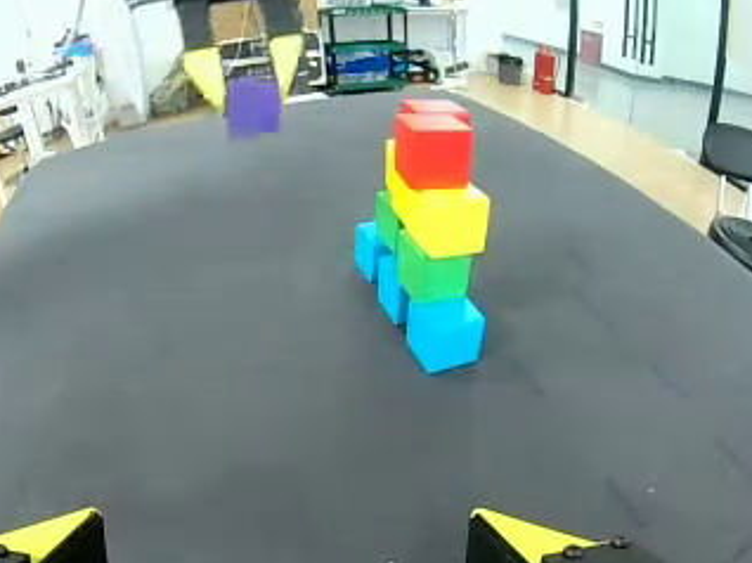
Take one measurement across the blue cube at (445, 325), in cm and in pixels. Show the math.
Actual span ≈ 3.4 cm
Opposite edges: (443, 301), (449, 367)
Span in pixels = √((449 − 443)² + (367 − 301)²) = 66 px
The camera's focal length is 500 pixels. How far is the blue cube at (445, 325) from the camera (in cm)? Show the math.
Depth = focal length × actual span / span in pixels = 500 × 3.4 / 66 = 25.8 cm
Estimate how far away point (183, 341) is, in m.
0.29
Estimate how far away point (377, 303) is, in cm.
30.5
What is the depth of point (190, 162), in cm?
53.7
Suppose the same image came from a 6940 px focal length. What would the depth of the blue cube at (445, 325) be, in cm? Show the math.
Depth = focal length × actual span / span in pixels = 6940 × 3.4 / 66 = 357.5 cm
